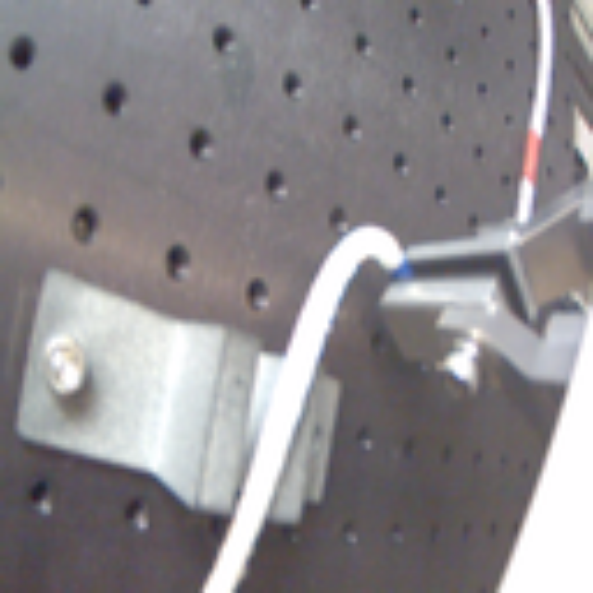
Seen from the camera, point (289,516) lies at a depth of 10 cm.
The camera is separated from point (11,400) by 9 cm.
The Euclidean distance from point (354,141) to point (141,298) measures 8 cm.
